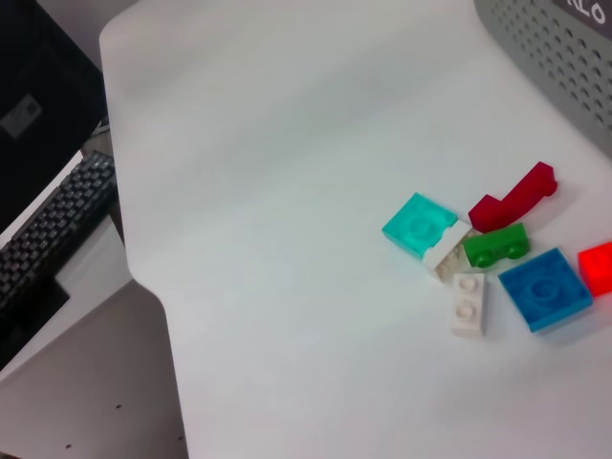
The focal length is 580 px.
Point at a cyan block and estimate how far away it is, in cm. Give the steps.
Location: (420, 225)
Opposite edges: (399, 246), (438, 204)
Apparent span = √((438 - 399)² + (246 - 204)²) = 57 px
Real span ≈ 3.4 cm
Distance = focal length × real span / apparent span = 580 × 3.4 / 57 = 34.6 cm
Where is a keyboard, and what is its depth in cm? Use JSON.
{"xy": [48, 230], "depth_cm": 83.8}
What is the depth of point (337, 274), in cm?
35.6
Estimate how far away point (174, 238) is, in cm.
44.1
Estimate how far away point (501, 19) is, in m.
0.355
